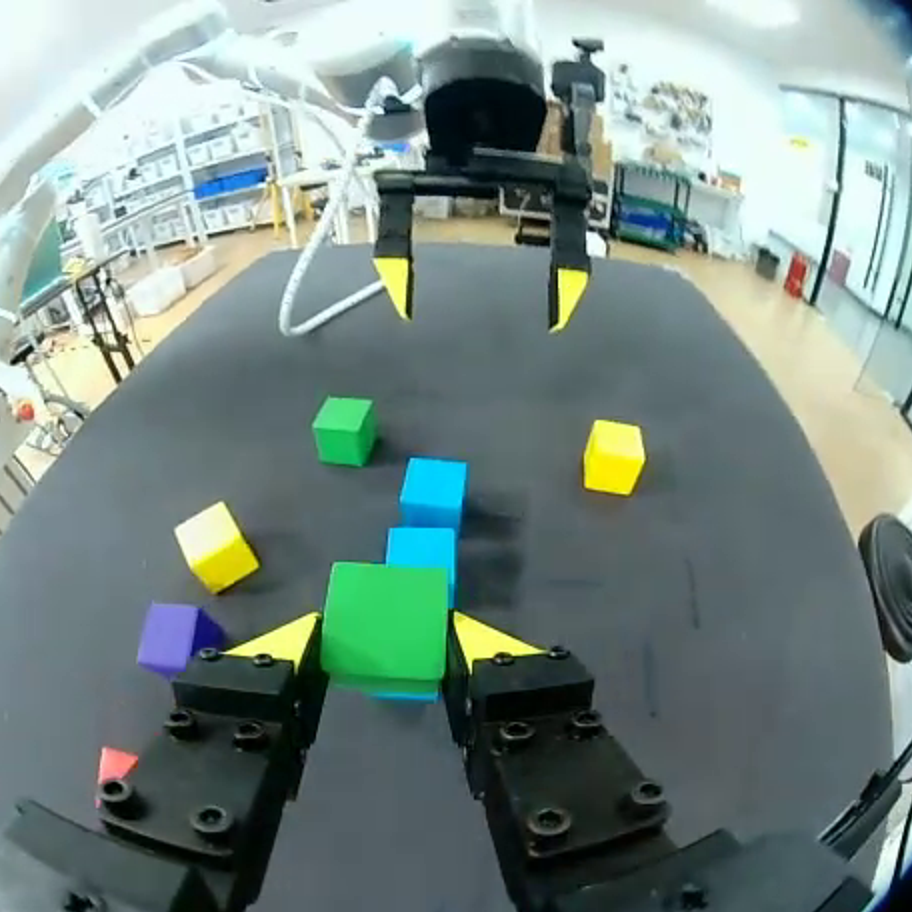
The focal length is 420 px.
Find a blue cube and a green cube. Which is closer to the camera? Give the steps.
Blue cube: at (433, 495), depth ≈ 20.6 cm
Green cube: at (343, 425), depth ≈ 24.8 cm
Compare the depths: 20.6 < 24.8
Closer: blue cube
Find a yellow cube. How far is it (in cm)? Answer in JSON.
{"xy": [219, 555], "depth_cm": 19.2}
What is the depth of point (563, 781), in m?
0.05
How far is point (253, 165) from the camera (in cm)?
337.3
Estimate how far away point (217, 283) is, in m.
2.75
